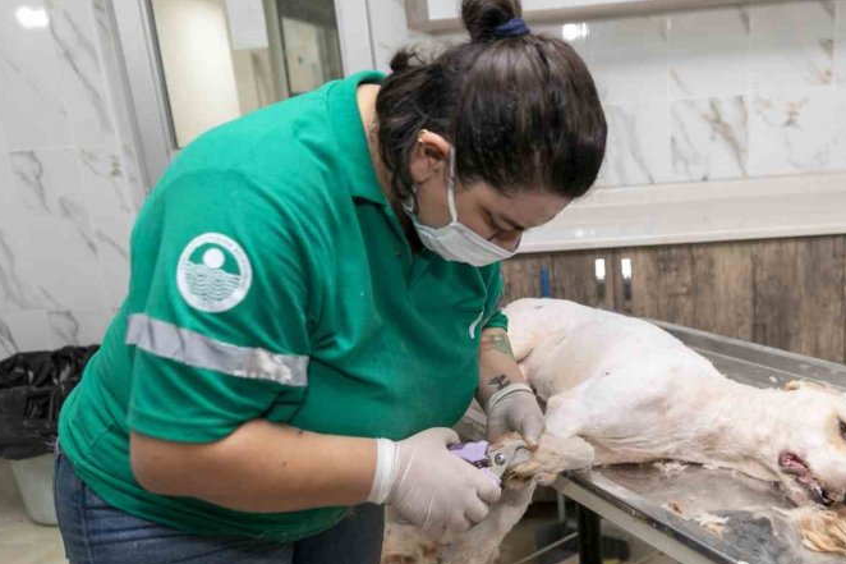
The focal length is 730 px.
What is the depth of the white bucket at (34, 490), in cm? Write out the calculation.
Edges: (38, 455), (42, 525)
Actual span ≈ 25.0 cm
Apparent span = √((42 − 38)² + (525 − 455)²) = 70 px
Distance from the camera = focal length × actual span ÷ apparent span = 730 × 25.0 ÷ 70 = 260.7 cm
